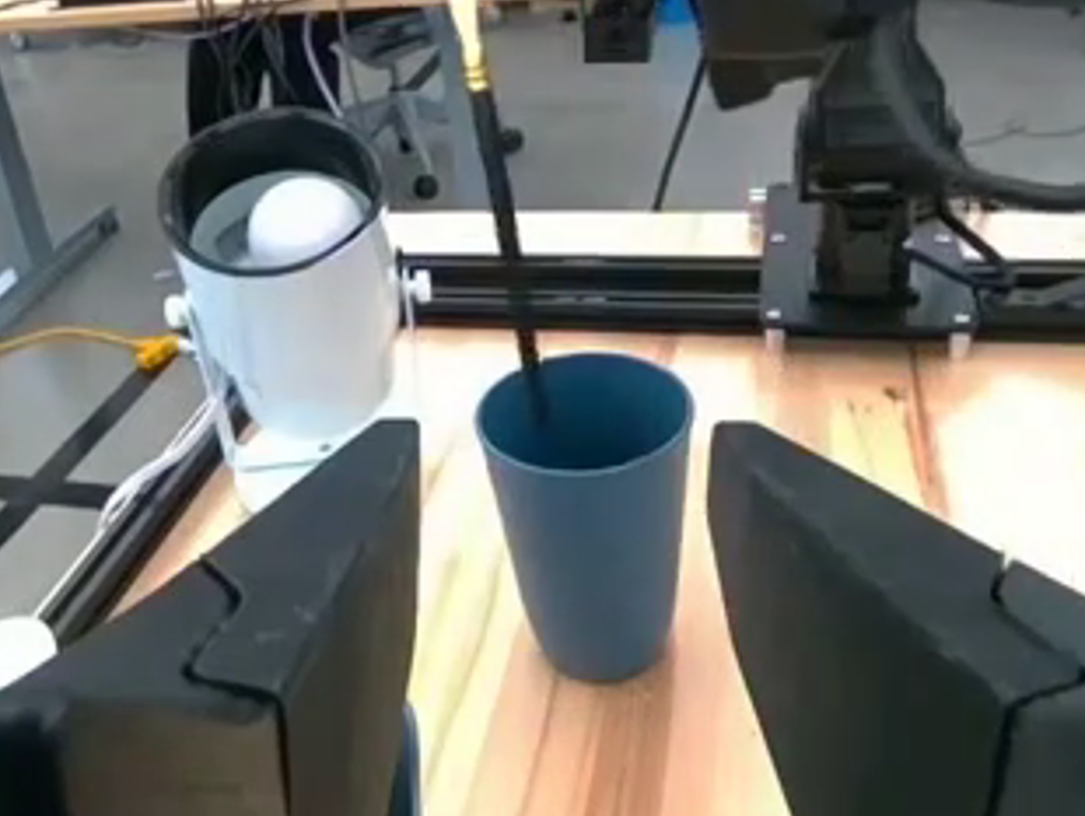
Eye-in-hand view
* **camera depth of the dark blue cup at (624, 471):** 40 cm
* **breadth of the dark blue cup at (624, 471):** 7 cm
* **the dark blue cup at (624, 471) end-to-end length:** 13 cm
